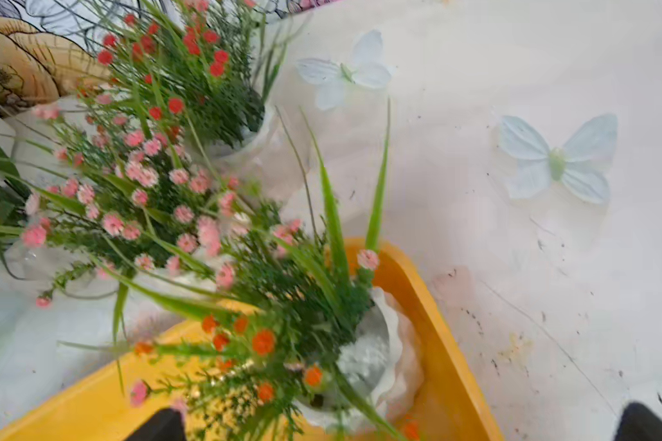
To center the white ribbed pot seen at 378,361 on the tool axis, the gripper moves 1.2 cm to the left and 12.1 cm down.
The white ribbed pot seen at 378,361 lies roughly 17.5 cm from the fingertips.
